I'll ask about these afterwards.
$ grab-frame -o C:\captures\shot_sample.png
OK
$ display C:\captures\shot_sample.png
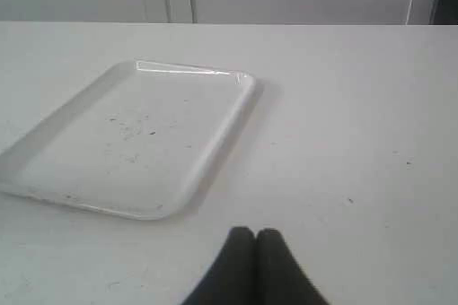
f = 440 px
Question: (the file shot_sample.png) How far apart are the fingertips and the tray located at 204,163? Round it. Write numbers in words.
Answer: Thirty centimetres.

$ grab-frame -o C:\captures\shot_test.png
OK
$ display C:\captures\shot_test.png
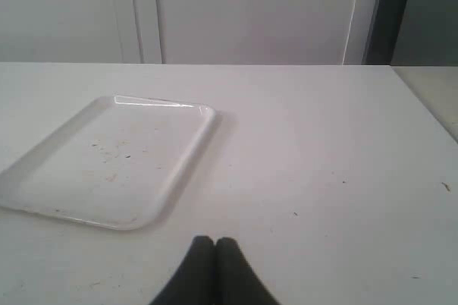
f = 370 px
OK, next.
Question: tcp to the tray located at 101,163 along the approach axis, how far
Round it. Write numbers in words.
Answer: Thirty-two centimetres.

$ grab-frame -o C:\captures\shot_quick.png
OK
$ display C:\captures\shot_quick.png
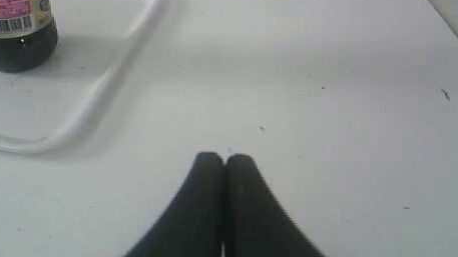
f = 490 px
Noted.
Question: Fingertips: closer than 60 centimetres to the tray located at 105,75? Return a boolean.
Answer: True

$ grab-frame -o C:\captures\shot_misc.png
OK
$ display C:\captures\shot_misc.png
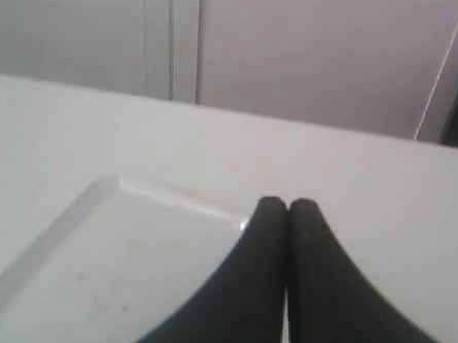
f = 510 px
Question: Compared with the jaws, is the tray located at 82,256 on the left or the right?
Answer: Left.

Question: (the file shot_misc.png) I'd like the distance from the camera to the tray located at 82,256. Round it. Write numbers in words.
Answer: Forty-nine centimetres.

